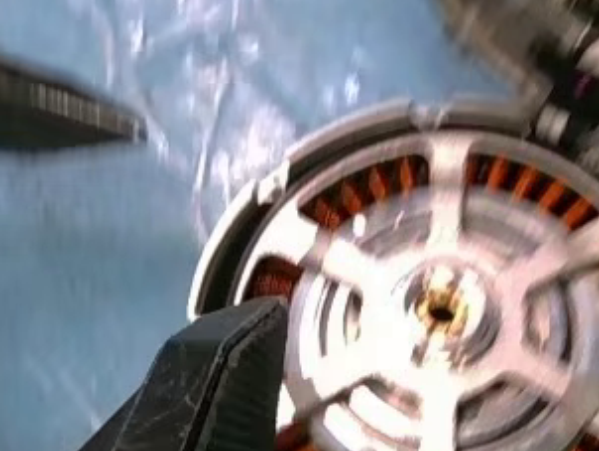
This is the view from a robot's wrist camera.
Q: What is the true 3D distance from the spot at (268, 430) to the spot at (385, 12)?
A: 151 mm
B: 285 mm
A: A
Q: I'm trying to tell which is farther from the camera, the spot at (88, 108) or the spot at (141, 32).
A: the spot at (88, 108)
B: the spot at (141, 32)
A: B
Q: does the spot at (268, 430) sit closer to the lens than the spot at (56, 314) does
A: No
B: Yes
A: B
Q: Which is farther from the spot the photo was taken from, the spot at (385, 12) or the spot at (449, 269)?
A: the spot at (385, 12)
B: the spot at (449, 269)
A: A
